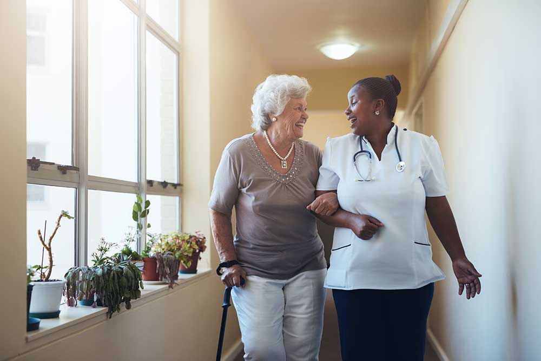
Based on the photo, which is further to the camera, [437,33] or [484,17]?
[437,33]

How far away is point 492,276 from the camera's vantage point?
230 centimetres

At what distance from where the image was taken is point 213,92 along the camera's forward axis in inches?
153

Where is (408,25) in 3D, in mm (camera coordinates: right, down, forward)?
(1392, -1564, 5512)

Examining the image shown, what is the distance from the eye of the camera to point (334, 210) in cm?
191

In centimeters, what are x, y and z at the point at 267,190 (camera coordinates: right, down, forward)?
(-1, 4, 216)

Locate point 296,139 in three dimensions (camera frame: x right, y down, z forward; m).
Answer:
(0.11, -0.17, 2.29)

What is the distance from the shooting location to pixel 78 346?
1.93m

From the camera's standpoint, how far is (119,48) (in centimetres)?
289

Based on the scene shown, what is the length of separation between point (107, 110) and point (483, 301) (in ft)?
6.57

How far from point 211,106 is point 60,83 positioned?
64.3 inches

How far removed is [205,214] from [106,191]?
3.73ft

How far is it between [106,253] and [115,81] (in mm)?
879

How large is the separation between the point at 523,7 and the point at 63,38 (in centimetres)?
177

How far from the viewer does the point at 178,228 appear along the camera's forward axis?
3.72 metres

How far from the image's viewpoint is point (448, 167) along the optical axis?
11.7 feet

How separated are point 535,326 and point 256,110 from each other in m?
1.32

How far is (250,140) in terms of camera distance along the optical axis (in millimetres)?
2277

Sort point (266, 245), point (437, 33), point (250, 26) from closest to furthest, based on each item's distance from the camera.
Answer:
1. point (266, 245)
2. point (437, 33)
3. point (250, 26)

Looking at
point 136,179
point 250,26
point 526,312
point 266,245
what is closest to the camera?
point 526,312

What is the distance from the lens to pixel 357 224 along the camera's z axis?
5.91 feet

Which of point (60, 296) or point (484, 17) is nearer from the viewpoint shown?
point (60, 296)

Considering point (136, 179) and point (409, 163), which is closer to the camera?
point (409, 163)
